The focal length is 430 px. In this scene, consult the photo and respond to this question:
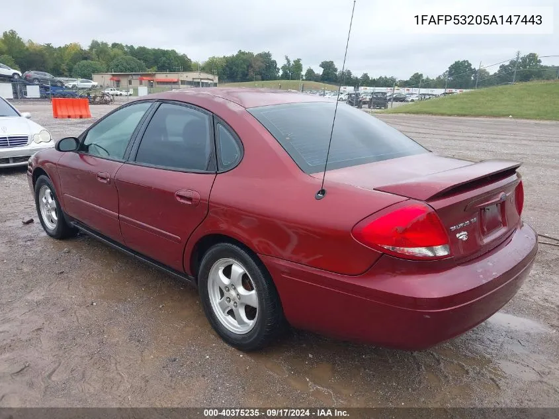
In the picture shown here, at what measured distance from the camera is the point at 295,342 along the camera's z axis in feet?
9.43

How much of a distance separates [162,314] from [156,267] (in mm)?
351

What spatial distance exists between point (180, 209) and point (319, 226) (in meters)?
1.11

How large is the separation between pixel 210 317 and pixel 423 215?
5.30 feet

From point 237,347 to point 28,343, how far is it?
1.37m

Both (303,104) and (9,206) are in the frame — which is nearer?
(303,104)

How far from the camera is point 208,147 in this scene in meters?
2.86

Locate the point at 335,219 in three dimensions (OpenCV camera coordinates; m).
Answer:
(0.28, 0.05, 2.12)

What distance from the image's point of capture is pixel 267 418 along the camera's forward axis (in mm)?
2234

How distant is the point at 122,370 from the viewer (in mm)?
2574

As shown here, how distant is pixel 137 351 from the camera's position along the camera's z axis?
275 centimetres

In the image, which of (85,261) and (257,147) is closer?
(257,147)

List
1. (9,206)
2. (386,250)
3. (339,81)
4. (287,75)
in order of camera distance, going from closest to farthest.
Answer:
(386,250)
(339,81)
(287,75)
(9,206)

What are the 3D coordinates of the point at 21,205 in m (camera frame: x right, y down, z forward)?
(-3.57, -0.05, 5.98)

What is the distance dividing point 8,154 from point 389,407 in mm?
7946

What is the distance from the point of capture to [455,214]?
2.08 m

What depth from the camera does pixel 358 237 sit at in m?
2.04

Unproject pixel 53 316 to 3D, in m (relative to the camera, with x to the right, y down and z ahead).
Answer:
(-1.64, 0.78, 3.15)

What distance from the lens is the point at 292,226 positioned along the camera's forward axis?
226cm

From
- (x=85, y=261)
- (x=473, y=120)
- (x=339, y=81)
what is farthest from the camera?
(x=473, y=120)

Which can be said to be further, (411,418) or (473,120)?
(473,120)

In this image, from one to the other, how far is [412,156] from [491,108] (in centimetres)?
3112

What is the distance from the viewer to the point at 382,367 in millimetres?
2633
